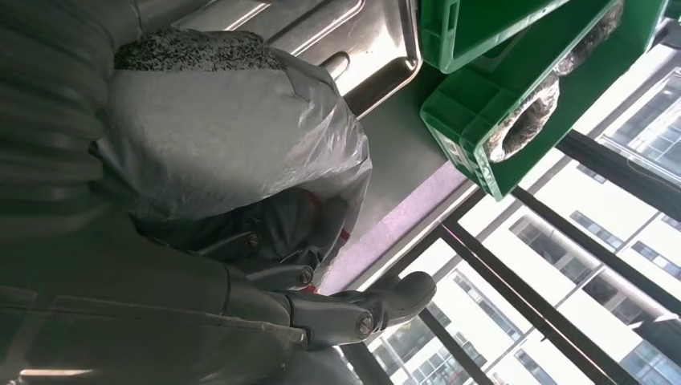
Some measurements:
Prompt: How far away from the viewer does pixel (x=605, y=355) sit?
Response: 1.704 m from the camera.

